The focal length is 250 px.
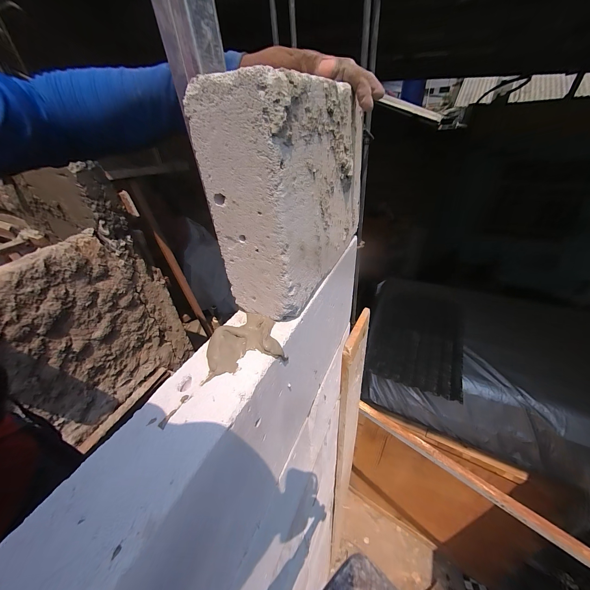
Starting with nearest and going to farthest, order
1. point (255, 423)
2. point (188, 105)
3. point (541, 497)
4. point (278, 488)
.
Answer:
point (188, 105), point (255, 423), point (278, 488), point (541, 497)

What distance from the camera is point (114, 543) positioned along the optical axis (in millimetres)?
130

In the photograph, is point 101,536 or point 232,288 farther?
point 232,288

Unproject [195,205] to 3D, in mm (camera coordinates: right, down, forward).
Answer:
(-828, -743, 2058)

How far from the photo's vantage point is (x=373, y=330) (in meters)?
2.112

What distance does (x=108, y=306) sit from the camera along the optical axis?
0.946 meters

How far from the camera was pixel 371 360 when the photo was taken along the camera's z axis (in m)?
1.844

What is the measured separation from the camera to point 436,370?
5.676ft

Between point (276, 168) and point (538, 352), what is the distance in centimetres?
238.3

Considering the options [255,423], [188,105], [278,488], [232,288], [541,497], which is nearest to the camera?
[188,105]

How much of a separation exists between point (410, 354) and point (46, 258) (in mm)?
2075

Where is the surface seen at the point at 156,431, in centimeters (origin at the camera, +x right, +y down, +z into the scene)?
(-9.9, 9.7, 17.8)

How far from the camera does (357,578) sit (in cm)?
10.4

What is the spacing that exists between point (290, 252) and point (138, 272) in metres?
1.041

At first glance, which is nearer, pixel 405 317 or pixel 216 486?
pixel 216 486

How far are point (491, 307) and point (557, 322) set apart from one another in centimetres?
40.9

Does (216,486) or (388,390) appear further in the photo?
(388,390)

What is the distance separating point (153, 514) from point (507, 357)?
2288mm

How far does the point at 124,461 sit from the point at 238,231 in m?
0.185

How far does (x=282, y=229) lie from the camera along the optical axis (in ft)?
0.652

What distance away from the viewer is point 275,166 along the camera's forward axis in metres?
0.173

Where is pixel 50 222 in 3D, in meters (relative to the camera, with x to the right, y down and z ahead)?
(-0.998, -0.296, 1.012)

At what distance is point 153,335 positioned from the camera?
1.148m
